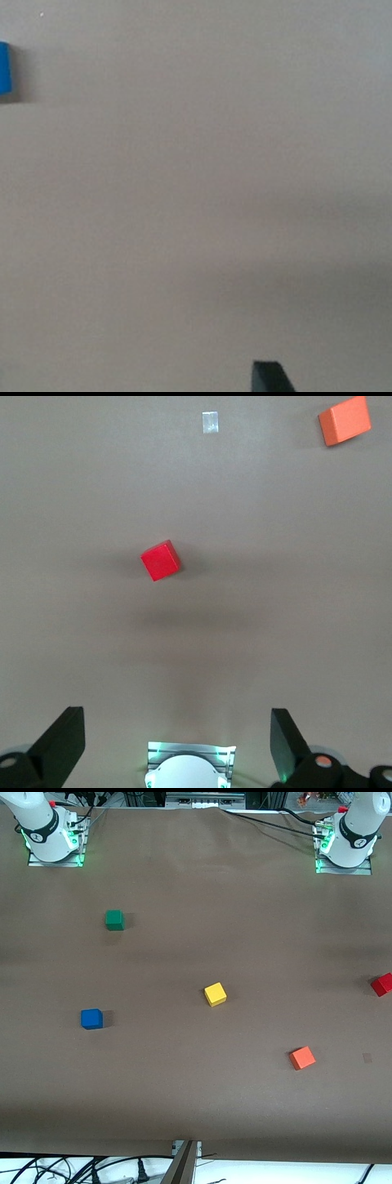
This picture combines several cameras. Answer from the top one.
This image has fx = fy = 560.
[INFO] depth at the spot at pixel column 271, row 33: 0.54 m
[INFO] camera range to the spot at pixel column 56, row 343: 0.59 m
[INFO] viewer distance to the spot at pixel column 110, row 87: 0.53 m
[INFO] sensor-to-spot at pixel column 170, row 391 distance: 0.62 m
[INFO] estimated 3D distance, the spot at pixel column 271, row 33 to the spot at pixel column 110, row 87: 0.16 m
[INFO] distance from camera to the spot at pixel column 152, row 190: 0.56 m
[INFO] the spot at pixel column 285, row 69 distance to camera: 0.55 m
